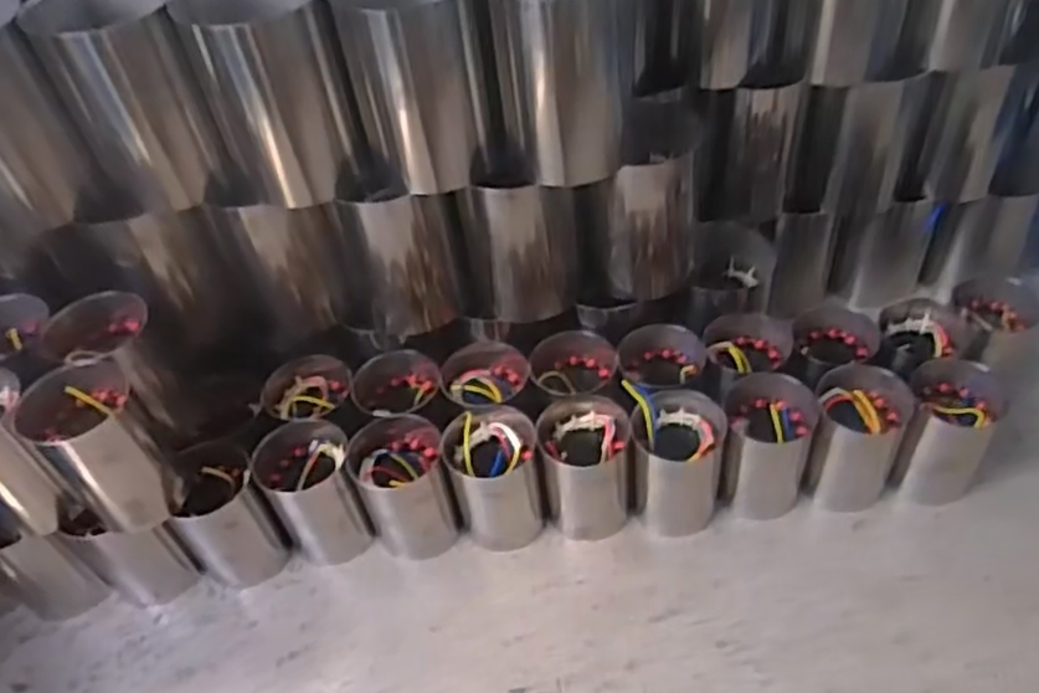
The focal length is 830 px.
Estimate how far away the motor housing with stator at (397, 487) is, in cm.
84.8
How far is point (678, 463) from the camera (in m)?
0.80
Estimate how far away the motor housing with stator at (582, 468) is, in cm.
85.3
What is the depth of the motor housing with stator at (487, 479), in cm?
84.6
